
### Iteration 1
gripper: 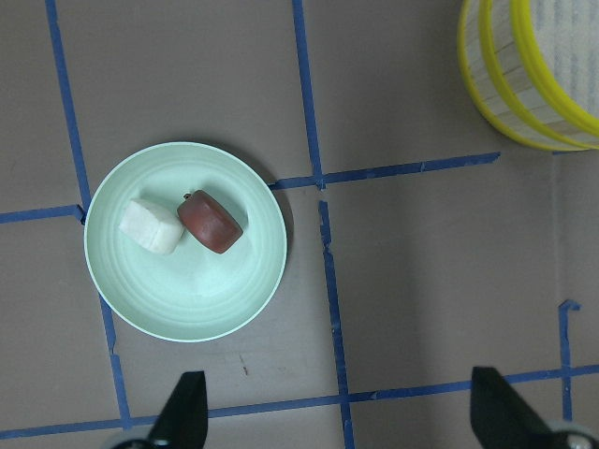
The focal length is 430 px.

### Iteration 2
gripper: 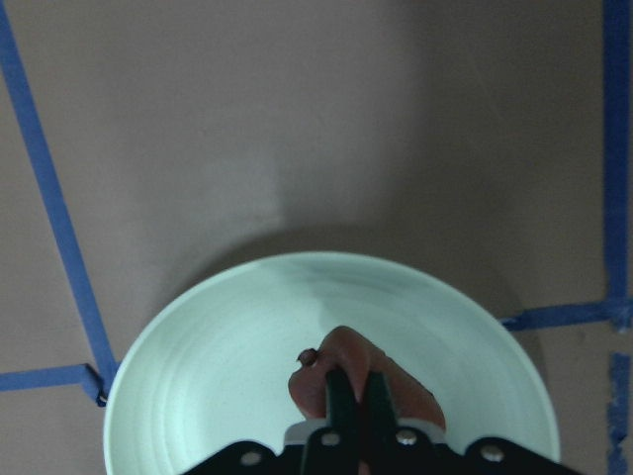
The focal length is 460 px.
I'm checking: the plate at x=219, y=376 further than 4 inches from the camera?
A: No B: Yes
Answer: B: Yes
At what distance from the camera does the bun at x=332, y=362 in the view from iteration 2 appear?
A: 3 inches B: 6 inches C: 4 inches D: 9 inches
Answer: B: 6 inches
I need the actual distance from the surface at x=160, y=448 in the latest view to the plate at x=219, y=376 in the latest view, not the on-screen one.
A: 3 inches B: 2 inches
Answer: B: 2 inches
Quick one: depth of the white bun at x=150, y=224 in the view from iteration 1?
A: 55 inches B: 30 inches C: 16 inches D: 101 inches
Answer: C: 16 inches
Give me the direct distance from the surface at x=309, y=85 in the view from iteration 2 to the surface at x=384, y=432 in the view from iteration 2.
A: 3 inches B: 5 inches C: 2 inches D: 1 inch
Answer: B: 5 inches
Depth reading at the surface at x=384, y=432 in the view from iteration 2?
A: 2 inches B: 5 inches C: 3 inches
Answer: B: 5 inches
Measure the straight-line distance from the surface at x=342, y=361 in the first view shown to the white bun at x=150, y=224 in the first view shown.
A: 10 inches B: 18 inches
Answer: A: 10 inches
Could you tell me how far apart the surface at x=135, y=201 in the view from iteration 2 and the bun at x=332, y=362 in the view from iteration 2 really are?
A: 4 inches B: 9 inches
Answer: A: 4 inches
